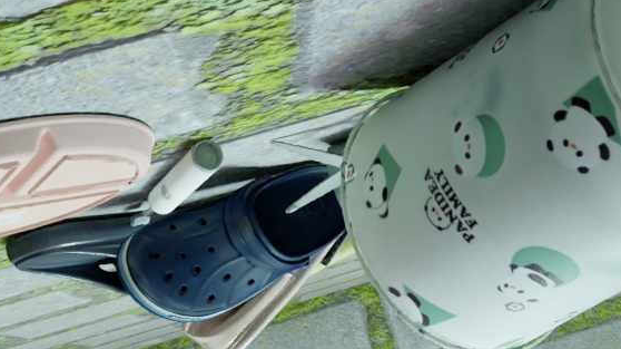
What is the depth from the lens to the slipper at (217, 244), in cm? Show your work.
Edges: (125, 289), (339, 205)
True size parallel to the image plane ≈ 21.7 cm
Size in pixels = √((339 - 125)² + (289 - 205)²) = 230 px
Focal length ≈ 1020 px
Distance from the camera = focal length · true size / size in pixels = 1020 · 21.7 / 230 = 96.2 cm
